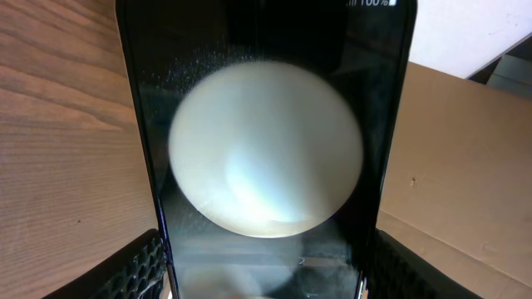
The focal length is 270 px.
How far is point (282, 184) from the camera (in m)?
0.085
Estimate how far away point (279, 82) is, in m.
0.074
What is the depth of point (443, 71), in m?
0.707
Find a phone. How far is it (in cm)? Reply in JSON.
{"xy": [341, 37], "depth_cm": 6.9}
